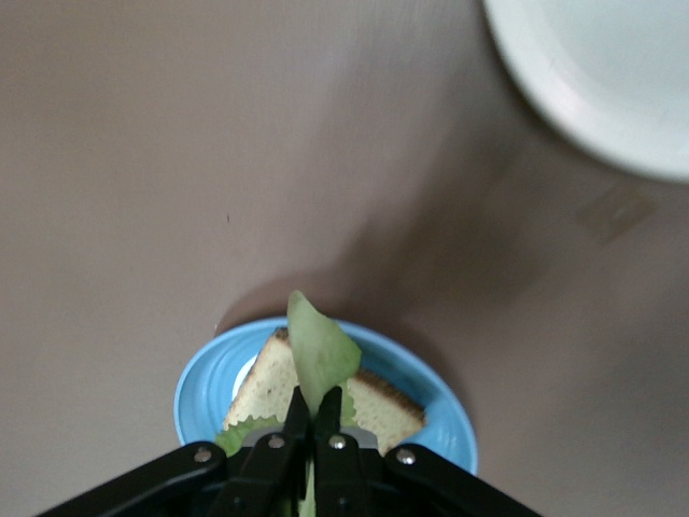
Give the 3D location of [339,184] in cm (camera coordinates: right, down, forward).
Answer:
(-0.4, -3.9, 21.8)

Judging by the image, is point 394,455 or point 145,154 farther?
point 145,154

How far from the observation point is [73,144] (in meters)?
0.238

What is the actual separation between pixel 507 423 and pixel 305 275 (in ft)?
0.516

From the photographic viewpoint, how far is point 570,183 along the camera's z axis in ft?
0.639

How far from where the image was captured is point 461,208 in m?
0.211

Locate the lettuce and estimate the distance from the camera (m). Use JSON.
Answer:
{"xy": [319, 345], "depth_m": 0.156}

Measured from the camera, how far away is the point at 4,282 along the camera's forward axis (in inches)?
11.58

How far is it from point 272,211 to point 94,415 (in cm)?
24.8

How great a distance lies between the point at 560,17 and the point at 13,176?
30.7 cm

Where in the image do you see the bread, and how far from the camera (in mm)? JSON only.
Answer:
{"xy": [270, 388], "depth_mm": 252}

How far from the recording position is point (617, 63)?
0.164 m

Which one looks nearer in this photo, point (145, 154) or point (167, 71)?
point (167, 71)

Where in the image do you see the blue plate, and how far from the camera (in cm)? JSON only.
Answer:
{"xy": [206, 383], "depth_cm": 26.5}

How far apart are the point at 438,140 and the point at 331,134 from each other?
0.174ft

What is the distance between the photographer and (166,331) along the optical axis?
284 mm

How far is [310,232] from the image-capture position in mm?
233

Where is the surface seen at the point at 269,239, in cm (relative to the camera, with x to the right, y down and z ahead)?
(-4.4, -1.2, 23.9)

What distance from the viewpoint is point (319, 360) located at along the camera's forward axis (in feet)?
0.508

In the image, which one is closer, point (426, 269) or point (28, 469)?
point (426, 269)
